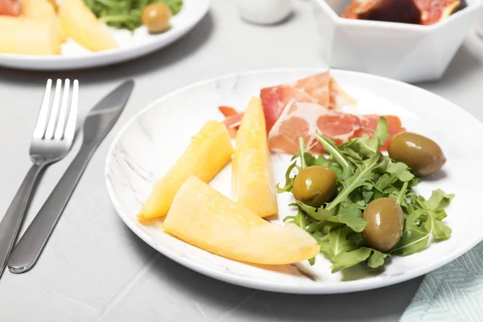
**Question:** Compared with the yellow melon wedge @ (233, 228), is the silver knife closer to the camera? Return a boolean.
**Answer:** False

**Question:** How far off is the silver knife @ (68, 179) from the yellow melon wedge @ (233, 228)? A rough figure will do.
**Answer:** 0.14 m.

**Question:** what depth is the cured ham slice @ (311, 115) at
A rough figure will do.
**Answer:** 0.54 m.

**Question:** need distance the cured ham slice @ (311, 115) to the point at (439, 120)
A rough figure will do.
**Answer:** 0.09 m.

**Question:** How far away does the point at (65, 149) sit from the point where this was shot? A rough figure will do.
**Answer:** 0.55 m.

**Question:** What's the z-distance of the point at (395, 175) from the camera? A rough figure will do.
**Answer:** 0.49 m.

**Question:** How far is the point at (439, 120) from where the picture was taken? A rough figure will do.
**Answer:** 0.55 m.

